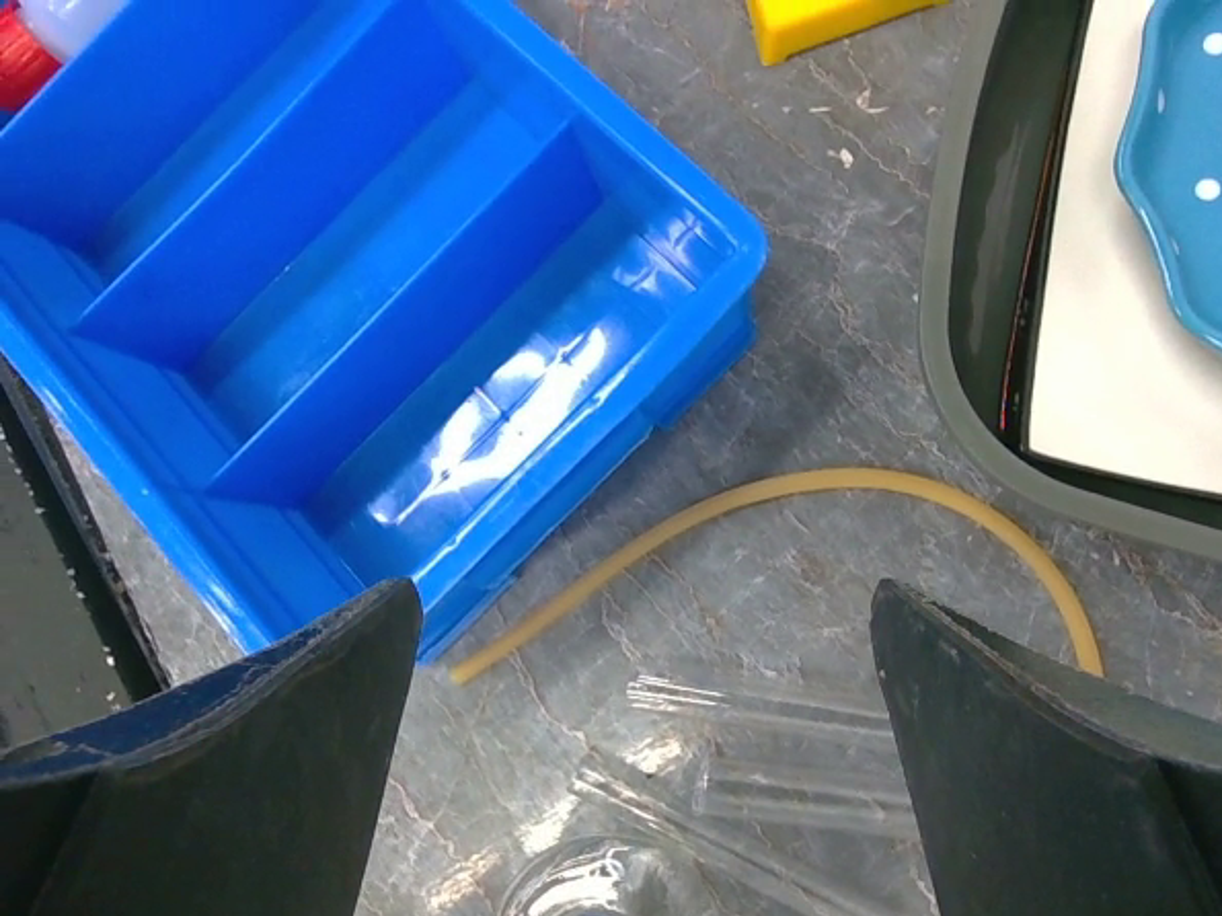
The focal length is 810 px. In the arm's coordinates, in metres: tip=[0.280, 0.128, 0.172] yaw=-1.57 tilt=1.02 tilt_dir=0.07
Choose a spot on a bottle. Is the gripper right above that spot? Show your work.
Bottle: pixel (56, 35)
Spot straight below the gripper: (700, 611)
Gap right in the picture ≈ -0.252 m
Gap up in the picture ≈ 0.232 m
Picture right, in the arm's axes = (cos(yaw), sin(yaw)) = (cos(-1.57), sin(-1.57)) = (0.001, -1.000)
Picture up, in the arm's axes = (-sin(yaw), cos(yaw)) = (1.000, 0.001)
Move = gap right × picture right + gap up × picture up = -0.252 × (0.001, -1.000) + 0.232 × (1.000, 0.001) = (0.232, 0.252) m
New position = tip + move = (0.280, 0.128) + (0.232, 0.252) = (0.512, 0.380) m
Distance to move = √(0.232² + 0.252²) = 0.343 m
Lined up (within 0.02 m)? 0.343 ≥ 0.02, so no
